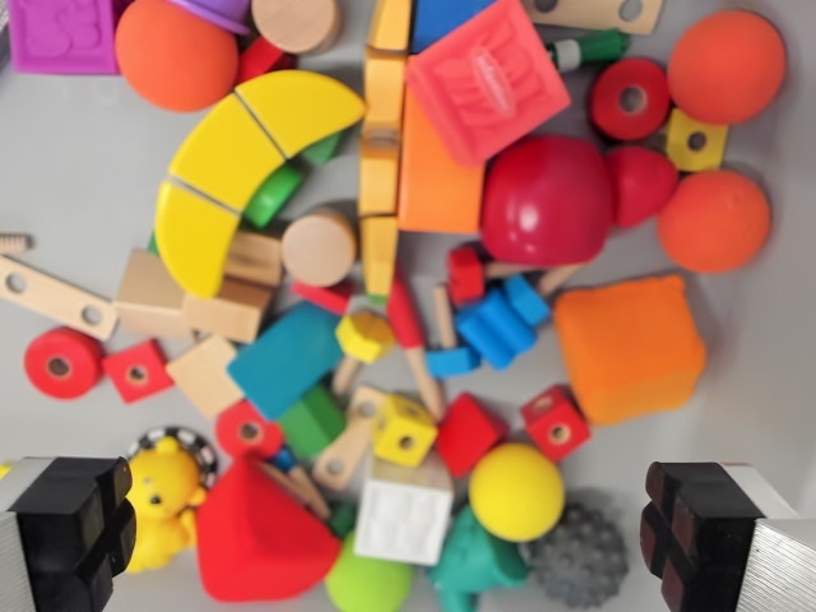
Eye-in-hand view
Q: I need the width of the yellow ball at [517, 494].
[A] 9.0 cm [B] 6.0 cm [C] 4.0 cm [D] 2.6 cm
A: [B]
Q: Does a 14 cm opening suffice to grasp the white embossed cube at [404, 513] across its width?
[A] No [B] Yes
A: [B]
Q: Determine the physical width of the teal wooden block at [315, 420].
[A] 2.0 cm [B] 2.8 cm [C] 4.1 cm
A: [C]
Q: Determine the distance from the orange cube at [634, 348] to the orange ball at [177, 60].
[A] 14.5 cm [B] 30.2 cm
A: [B]
